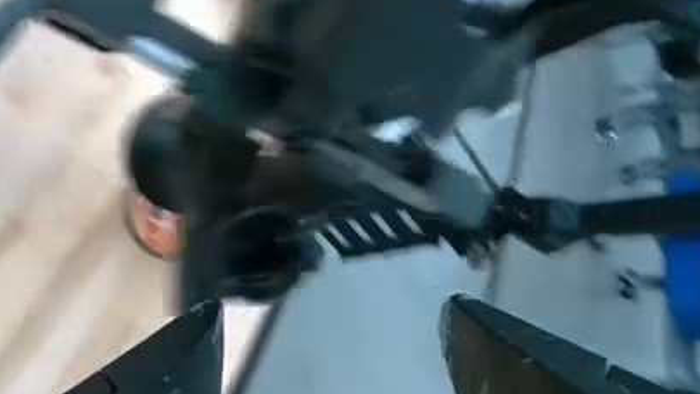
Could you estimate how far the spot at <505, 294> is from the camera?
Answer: 284.0 cm
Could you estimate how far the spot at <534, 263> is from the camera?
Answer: 320.9 cm
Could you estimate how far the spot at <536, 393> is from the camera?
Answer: 7.7 cm
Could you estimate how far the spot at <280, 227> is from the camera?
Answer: 20.5 cm
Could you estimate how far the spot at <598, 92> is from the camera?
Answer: 483.1 cm
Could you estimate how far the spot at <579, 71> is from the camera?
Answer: 457.7 cm
